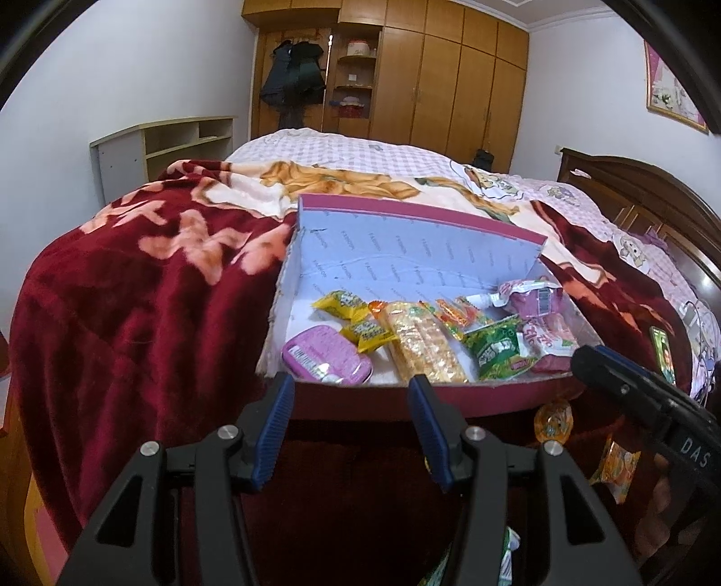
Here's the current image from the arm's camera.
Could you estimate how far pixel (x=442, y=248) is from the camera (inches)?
10.6 in

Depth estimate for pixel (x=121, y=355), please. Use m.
0.160 m

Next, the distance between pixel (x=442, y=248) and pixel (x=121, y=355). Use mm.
312 mm

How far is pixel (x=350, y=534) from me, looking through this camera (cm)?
10.4 cm

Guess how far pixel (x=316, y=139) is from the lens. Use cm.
94.1 cm

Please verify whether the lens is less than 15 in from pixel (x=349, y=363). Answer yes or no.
Yes

